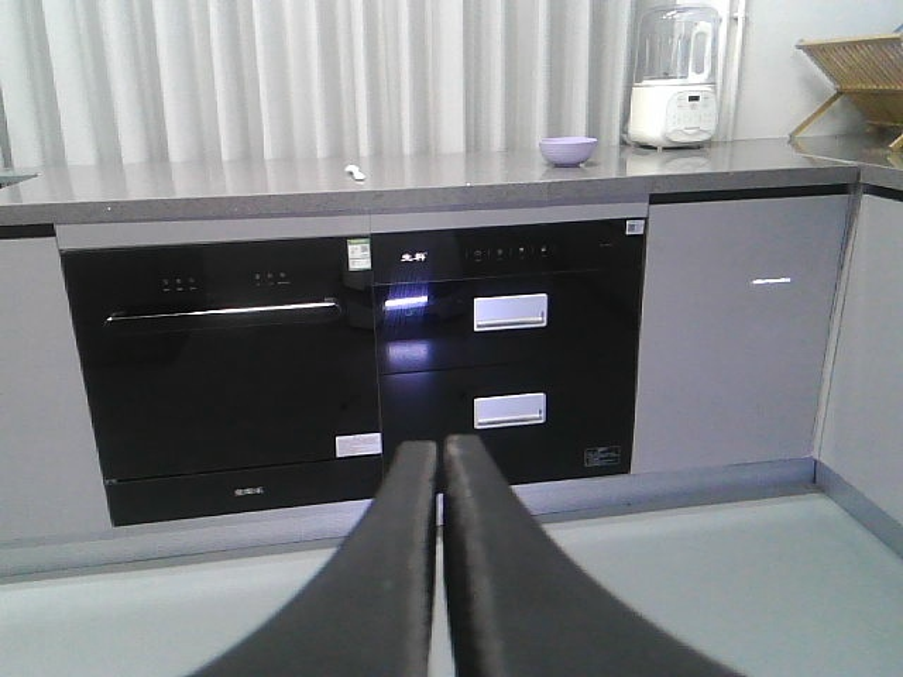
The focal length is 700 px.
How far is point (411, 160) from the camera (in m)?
1.798
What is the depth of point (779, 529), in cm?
162.3
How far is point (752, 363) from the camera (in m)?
1.620
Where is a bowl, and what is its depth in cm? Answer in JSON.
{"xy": [566, 151], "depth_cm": 155.5}
